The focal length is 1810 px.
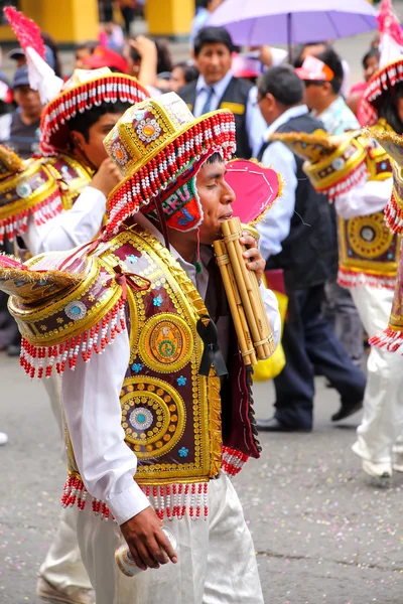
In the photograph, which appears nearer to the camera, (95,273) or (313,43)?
(95,273)

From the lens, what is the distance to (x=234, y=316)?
15.8 feet

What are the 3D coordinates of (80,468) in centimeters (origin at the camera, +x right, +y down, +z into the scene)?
(-30, 42, 452)

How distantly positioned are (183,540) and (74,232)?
250 centimetres

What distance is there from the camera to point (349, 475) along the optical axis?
30.6ft

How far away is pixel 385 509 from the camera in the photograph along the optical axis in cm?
843

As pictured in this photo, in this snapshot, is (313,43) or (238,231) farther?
(313,43)

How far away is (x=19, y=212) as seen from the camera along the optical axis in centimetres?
746

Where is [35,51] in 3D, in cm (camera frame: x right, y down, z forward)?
(-76, -114, 828)

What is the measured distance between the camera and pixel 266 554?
768cm

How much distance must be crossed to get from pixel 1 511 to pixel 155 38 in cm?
1081

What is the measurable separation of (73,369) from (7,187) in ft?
10.0

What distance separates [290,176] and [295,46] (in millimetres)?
4695

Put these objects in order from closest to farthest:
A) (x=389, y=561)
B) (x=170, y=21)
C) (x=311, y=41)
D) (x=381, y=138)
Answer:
(x=381, y=138), (x=389, y=561), (x=311, y=41), (x=170, y=21)

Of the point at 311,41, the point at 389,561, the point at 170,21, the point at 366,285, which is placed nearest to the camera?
the point at 389,561

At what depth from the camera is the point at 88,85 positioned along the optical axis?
716cm

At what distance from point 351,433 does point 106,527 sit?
5.87 meters

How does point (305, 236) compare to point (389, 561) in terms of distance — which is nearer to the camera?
point (389, 561)

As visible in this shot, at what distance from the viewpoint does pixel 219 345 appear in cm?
496

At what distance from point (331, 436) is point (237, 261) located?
585 cm

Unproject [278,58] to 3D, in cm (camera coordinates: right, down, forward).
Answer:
(67, -213, 1584)

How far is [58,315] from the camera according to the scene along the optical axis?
14.6 feet

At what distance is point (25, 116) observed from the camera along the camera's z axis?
14134mm
